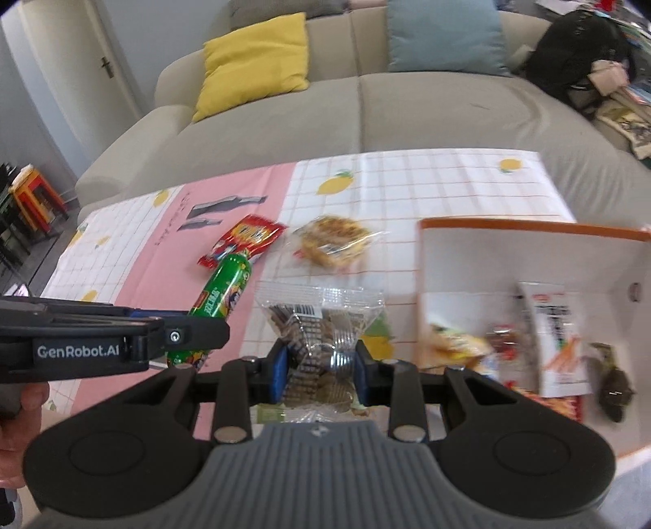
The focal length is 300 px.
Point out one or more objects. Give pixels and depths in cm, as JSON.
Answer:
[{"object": "blue cushion", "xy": [444, 36], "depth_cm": 73.7}, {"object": "box", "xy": [528, 229], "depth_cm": 23.1}, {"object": "grey sofa", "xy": [365, 106], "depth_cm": 72.4}, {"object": "yellow cushion", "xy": [252, 61], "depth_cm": 86.8}]

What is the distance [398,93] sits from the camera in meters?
0.726

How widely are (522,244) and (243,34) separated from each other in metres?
1.176

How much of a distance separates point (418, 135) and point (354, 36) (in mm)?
707

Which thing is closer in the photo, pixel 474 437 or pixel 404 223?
pixel 474 437

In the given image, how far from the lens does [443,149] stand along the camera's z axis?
0.522m

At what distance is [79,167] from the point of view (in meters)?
1.779

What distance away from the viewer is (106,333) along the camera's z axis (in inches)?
3.08

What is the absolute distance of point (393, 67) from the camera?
2.856ft

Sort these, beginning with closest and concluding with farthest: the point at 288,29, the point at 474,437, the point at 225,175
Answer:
the point at 474,437
the point at 225,175
the point at 288,29

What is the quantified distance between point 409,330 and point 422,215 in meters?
0.185

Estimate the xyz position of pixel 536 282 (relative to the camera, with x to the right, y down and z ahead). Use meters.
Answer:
(0.243, 0.009, 0.282)

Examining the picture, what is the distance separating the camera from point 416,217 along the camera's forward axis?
0.420 metres

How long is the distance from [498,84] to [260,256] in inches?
34.57

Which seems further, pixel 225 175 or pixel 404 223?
pixel 225 175

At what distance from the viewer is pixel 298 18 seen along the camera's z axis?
33.54 inches

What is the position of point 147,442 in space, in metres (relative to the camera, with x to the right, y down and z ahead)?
(-0.036, 0.034, 0.048)

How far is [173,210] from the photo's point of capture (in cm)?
59.1
